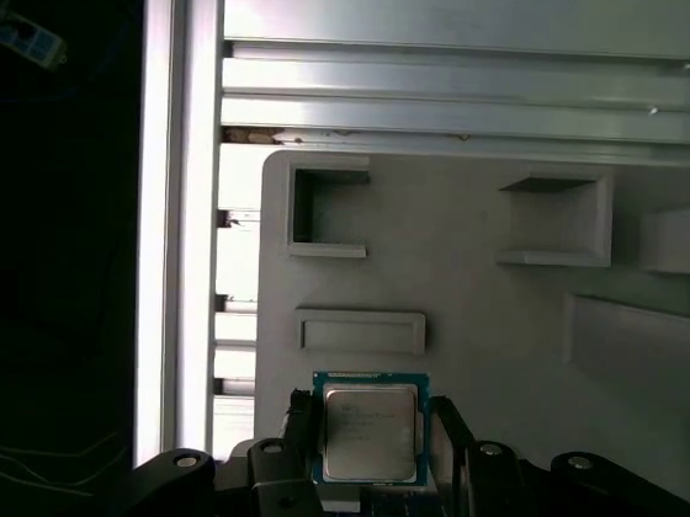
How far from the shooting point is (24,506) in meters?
1.089

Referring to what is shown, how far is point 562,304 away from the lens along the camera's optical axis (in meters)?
0.223

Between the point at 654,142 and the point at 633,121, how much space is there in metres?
0.014

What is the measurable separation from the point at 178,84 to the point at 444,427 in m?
0.193

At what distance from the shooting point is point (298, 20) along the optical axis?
228 mm

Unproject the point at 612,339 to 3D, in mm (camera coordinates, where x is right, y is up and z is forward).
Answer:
(103, -31, 186)

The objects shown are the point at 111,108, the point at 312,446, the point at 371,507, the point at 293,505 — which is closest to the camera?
the point at 293,505

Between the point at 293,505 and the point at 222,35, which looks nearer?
the point at 293,505

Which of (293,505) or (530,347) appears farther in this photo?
(530,347)

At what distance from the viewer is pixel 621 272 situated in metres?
0.223

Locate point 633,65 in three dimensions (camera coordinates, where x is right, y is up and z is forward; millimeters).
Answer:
(137, 92, 228)

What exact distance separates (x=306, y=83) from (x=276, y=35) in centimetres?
2.6

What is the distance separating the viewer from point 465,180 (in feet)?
0.727

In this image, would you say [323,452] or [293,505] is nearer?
[293,505]

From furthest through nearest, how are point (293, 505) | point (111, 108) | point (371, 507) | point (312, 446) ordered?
point (111, 108), point (371, 507), point (312, 446), point (293, 505)

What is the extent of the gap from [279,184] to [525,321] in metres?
0.129

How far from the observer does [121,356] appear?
107.4 centimetres

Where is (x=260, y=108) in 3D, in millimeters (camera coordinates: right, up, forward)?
(-40, 71, 230)

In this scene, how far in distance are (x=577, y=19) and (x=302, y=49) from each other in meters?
0.130

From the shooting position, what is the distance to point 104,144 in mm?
1063

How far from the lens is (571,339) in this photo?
0.725 ft

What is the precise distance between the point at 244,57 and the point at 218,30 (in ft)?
0.054

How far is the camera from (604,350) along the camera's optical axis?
0.633ft
